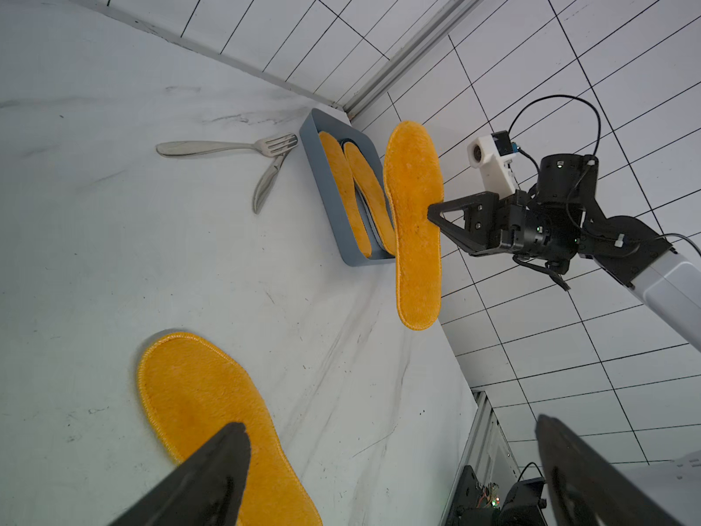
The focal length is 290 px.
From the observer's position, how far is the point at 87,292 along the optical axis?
0.807 ft

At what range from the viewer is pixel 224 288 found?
32.5 centimetres

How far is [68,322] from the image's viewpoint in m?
0.232

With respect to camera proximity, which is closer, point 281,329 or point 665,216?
point 281,329

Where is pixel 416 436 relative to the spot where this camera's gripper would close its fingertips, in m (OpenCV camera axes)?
(0.096, 0.207, 0.364)

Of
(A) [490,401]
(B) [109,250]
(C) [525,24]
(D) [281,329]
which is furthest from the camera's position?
(A) [490,401]

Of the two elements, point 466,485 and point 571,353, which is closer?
point 466,485

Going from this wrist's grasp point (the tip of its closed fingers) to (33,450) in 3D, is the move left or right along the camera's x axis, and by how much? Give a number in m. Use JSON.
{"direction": "left", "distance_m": 0.200}

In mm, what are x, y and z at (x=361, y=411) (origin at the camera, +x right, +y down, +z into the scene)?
(17, 187, 397)

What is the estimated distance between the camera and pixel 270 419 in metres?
0.300

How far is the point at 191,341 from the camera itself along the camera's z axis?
279 millimetres

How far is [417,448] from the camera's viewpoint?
0.449 metres

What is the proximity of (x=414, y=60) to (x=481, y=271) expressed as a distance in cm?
45.7

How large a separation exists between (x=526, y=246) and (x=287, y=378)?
0.300m

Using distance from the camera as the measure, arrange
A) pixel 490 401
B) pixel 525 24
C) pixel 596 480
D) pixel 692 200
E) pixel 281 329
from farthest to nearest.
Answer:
pixel 490 401
pixel 525 24
pixel 692 200
pixel 281 329
pixel 596 480

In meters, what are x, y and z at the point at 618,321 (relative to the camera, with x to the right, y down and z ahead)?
(0.502, 0.103, 0.496)

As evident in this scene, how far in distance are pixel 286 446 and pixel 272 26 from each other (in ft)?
1.784

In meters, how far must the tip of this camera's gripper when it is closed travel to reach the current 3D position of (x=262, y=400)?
0.240

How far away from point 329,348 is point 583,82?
0.599 meters

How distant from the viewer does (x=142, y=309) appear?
0.266 meters

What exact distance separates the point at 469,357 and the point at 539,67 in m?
0.575

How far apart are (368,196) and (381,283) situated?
0.159 meters

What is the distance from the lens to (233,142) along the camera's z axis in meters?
0.411

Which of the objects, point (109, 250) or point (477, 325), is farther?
point (477, 325)

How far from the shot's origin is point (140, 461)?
23.0cm

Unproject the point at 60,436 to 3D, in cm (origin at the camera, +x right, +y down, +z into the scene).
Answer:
(-18.1, 10.3, 20.9)

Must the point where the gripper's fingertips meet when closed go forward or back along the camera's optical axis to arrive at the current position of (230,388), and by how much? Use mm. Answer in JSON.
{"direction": "forward", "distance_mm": 192}
